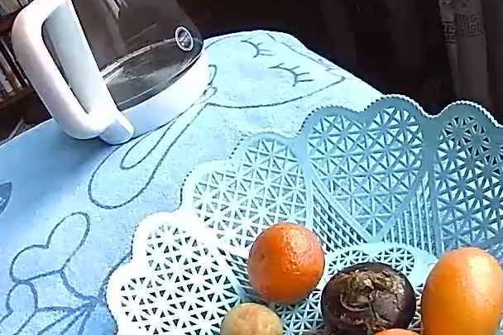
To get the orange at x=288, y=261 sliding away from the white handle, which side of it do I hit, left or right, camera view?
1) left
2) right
1) left
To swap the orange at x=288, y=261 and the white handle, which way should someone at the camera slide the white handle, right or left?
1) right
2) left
1) right
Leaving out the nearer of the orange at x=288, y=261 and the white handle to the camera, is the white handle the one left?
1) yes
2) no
1) yes
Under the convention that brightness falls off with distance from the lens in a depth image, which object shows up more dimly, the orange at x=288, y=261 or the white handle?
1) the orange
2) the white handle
2) the white handle
